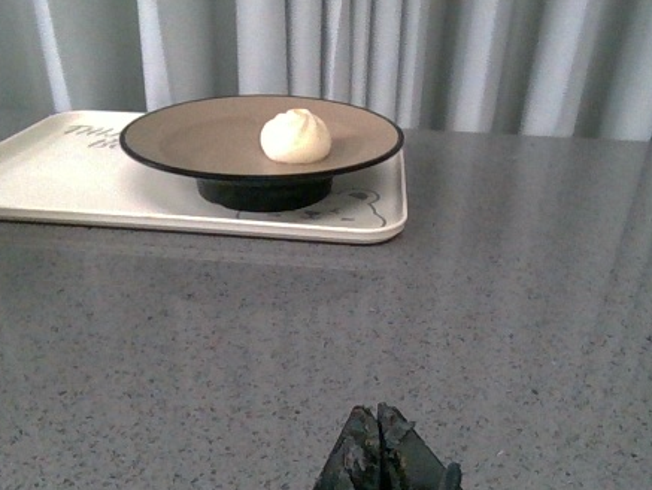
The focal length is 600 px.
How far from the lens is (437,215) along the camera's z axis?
1.566 ft

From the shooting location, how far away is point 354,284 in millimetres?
373

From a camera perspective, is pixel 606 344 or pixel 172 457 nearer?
pixel 172 457

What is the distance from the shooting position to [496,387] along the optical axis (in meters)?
0.286

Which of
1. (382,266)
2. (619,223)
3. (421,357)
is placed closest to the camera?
(421,357)

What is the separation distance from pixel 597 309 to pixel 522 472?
15.3 centimetres

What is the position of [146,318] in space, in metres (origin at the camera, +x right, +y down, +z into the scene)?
(-0.101, 0.042, 0.330)

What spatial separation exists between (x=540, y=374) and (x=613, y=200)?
28.7 centimetres

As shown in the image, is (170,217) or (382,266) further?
(170,217)

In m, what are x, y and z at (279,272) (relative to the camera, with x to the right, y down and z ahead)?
(-0.030, 0.018, 0.384)

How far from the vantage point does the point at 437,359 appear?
30.5 cm

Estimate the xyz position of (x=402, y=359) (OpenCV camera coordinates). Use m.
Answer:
(0.039, 0.059, 0.304)

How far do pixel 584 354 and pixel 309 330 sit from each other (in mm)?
147

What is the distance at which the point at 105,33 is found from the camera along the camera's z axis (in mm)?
701

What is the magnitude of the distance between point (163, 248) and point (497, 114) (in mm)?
462

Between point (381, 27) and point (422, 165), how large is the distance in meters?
0.167

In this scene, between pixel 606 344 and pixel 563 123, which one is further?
pixel 563 123

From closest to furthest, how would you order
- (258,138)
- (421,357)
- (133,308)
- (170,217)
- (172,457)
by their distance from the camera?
(172,457)
(421,357)
(133,308)
(170,217)
(258,138)

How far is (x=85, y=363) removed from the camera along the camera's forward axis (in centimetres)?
29.2

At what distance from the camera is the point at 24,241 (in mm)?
414

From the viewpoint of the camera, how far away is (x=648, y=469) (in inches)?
9.48

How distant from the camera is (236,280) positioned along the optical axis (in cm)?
37.2

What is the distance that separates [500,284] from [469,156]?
10.77 inches
